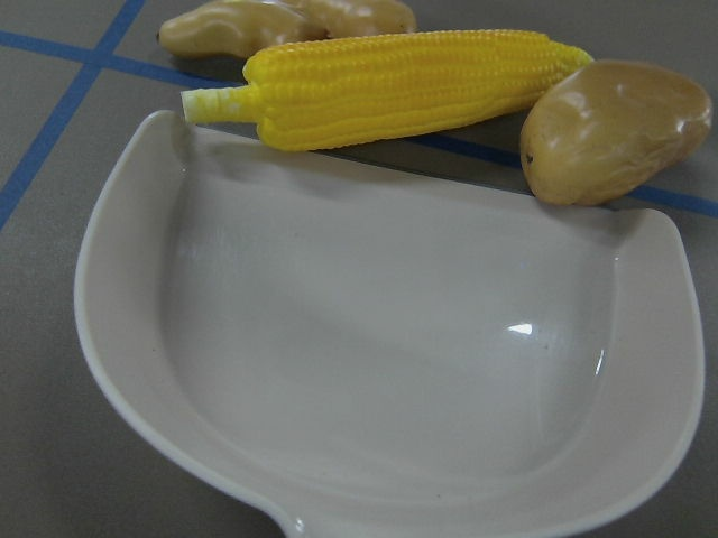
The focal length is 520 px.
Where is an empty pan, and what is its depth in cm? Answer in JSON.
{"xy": [392, 371], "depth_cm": 21.5}
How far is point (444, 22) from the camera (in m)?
0.31
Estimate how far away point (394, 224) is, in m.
0.25
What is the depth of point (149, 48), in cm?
28.4
